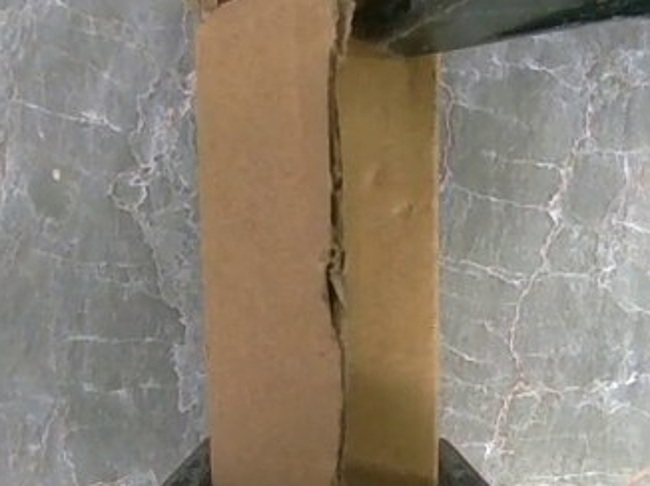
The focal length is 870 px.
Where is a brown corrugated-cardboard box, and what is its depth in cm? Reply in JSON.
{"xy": [316, 106], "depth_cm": 9.9}
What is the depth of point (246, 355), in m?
0.111
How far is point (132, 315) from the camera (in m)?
0.251
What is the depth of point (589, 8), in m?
0.088
